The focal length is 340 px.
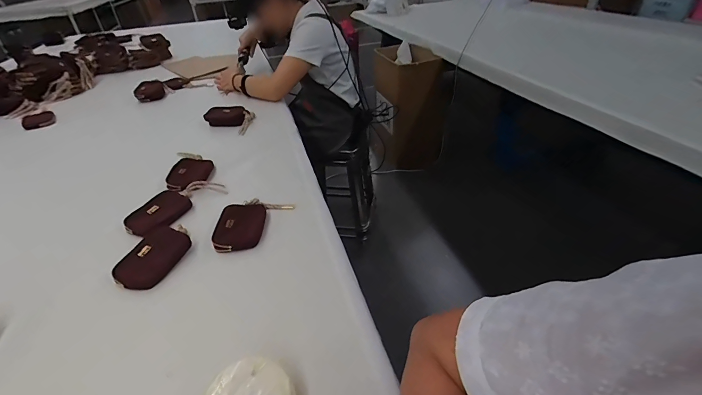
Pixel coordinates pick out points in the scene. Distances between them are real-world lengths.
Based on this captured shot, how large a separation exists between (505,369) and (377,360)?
0.219m

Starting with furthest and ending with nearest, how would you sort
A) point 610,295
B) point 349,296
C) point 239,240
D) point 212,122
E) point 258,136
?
1. point 212,122
2. point 258,136
3. point 239,240
4. point 349,296
5. point 610,295

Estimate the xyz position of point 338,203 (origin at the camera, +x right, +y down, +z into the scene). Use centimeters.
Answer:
(-7.1, 3.5, 193.0)

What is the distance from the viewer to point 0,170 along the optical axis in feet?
2.862

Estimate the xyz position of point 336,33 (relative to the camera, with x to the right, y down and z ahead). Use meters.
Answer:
(-0.054, -0.602, 1.247)

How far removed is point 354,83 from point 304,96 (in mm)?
224

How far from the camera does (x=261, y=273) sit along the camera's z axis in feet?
1.849

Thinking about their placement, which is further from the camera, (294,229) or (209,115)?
(209,115)

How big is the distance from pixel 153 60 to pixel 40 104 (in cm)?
54.2

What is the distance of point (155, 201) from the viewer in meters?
0.693

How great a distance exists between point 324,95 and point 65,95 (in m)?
0.973

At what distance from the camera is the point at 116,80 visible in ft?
4.791

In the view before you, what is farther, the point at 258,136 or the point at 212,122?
the point at 212,122

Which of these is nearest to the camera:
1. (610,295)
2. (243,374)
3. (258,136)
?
(610,295)

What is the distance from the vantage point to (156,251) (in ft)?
1.881

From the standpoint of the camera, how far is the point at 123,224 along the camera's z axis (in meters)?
0.636

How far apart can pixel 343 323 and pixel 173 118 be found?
946mm

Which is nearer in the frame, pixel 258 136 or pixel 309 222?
pixel 309 222

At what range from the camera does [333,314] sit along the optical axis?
49.6cm

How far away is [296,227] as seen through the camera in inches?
24.99

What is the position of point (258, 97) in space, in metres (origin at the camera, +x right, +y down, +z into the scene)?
(-0.322, -0.348, 1.175)

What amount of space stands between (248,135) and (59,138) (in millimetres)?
597

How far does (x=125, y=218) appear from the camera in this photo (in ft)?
2.122
